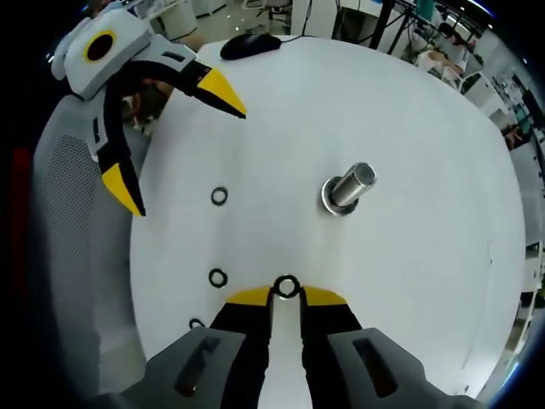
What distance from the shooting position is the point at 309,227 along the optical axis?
0.166 metres

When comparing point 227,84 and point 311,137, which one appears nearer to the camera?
point 227,84

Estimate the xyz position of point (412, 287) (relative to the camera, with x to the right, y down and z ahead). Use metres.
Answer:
(0.151, 0.090, 0.149)

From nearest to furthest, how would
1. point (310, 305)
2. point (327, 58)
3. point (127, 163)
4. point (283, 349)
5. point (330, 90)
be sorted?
point (310, 305), point (127, 163), point (283, 349), point (330, 90), point (327, 58)

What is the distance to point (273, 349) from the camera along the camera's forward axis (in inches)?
5.44

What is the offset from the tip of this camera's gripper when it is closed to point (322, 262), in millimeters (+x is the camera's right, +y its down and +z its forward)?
(36, -12, 33)

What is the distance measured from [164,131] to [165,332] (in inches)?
9.99

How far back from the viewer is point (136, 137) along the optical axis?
0.574 feet

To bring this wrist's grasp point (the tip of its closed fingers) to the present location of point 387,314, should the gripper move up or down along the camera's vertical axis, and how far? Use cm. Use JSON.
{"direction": "down", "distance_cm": 5.2}

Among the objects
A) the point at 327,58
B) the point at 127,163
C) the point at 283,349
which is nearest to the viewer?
the point at 127,163

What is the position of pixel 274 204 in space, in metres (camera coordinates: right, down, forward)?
(-0.004, -0.004, 0.171)

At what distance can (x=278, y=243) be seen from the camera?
0.162m

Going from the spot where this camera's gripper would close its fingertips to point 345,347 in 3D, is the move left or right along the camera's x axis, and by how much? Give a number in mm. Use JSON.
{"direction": "right", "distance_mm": 19}

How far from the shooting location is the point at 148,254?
0.159 m

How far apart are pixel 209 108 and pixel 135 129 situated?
4.42 inches

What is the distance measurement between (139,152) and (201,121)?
9.9 centimetres

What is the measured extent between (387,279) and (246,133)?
221mm

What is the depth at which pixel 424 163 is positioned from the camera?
7.21 inches

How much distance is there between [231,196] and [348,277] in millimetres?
138

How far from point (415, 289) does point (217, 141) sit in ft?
0.937

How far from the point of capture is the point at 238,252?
161mm

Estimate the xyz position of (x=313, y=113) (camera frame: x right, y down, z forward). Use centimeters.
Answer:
(4.2, -11.5, 19.6)

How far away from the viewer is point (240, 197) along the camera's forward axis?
0.565 ft

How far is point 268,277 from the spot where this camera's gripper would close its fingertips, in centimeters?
3.3

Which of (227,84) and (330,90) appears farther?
(330,90)

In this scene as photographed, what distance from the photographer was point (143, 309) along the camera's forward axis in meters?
0.143

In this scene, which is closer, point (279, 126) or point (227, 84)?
point (227, 84)
